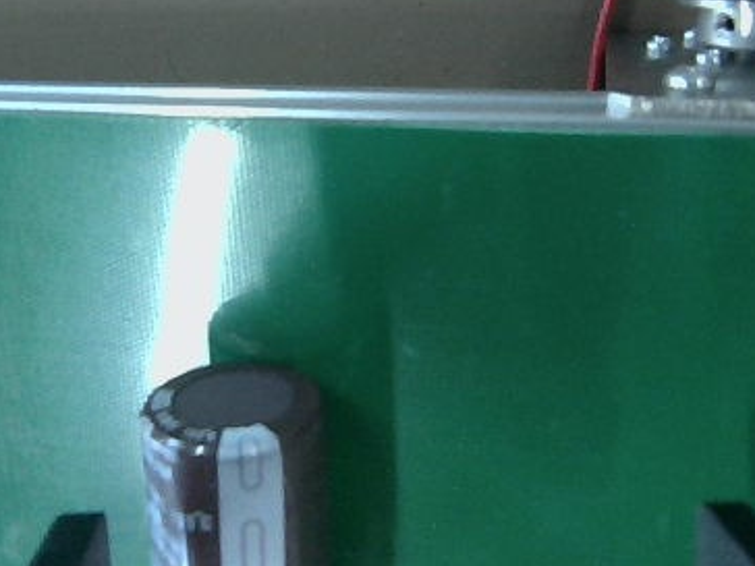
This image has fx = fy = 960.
Compute the left/right, up/down and forward/back components of the move to the capacitor seen at (237, 527), in the hand frame. Reply in plain English.
Answer:
The gripper-frame move from the fingertips to the capacitor seen at (237, 527) is 0.026 m to the left, 0.004 m up and 0.009 m back.
